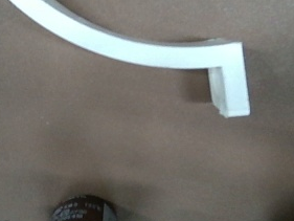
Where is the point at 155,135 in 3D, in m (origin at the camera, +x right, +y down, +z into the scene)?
(0.003, 0.010, 0.165)

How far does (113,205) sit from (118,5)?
83 millimetres

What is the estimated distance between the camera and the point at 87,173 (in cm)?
16.8

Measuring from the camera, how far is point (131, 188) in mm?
172

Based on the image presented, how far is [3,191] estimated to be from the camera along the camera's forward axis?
0.553 ft

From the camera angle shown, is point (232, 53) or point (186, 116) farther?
point (186, 116)

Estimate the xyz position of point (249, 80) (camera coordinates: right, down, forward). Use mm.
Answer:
(39, -12, 161)

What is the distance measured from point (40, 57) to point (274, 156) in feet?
0.334

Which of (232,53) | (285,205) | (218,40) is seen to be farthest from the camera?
(285,205)

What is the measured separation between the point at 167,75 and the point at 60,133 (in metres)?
0.049

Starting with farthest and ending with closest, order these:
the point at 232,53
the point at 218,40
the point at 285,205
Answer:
the point at 285,205, the point at 218,40, the point at 232,53

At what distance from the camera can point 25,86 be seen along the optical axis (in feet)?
0.511

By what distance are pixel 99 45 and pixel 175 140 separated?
0.185 ft

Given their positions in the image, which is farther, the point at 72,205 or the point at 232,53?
the point at 72,205

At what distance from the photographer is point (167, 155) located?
0.168 m

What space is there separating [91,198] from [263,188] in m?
0.071

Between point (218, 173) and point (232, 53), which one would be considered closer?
point (232, 53)

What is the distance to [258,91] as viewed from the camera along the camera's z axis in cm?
16.2

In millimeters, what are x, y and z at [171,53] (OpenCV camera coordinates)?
(7, -18, 132)

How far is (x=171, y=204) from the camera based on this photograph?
17.5cm

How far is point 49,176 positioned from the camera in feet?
0.551

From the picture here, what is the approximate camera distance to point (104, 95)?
159 mm

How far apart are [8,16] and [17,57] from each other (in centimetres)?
1.6
